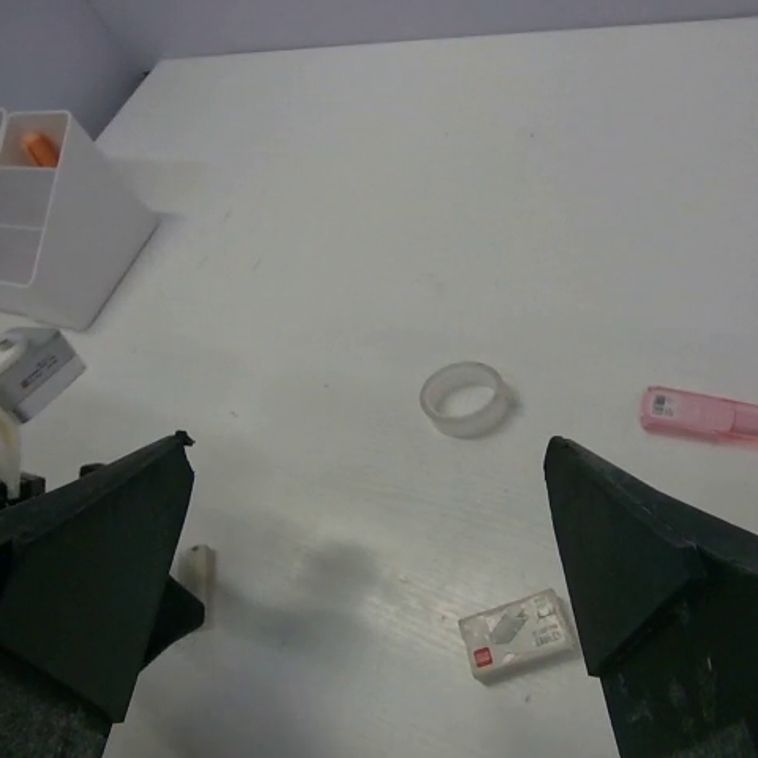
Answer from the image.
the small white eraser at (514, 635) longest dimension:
0.05 m.
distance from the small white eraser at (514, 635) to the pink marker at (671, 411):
0.15 m.
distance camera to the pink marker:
0.35 m.
